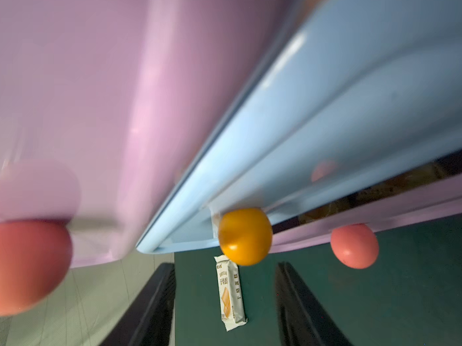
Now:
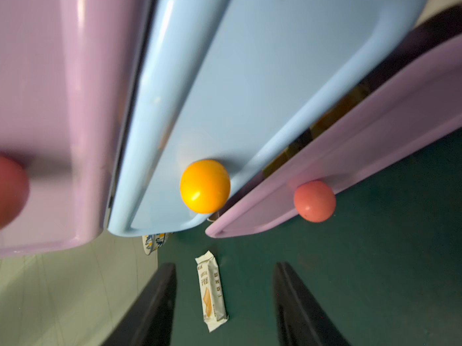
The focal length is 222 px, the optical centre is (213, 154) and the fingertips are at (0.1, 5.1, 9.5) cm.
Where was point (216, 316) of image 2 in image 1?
[234, 318]
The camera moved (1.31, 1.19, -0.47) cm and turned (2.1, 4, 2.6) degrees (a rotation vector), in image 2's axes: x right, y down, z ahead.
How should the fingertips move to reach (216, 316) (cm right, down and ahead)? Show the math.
Match in image 1: (234, 318)
Lens distortion: small
With the camera's turn undone = (234, 318) rotated by (-2.1, -4, -2.6) degrees = (227, 329)
Disparity in y = 329 - 316 = 13 px
Pixels from centre = 329 - 154 = 175 px
Depth = (focal length * move down - pixels from centre * move ahead) / disparity = (222 * 1.19 - 175 * (-0.47)) / 13 = (264.18 - (-82.25)) / 13 = 346.43 / 13 = 26.6 cm
Right of the camera: about 0.3 cm
Down from the camera: about 18.2 cm
From the fingertips = (right, down, depth) - fingertips = (0.3, 18.2, 26.6) - (0.1, 5.1, 9.5) = (0.2, 13.1, 17.1) cm
Would the fingertips close on that exact spot? no
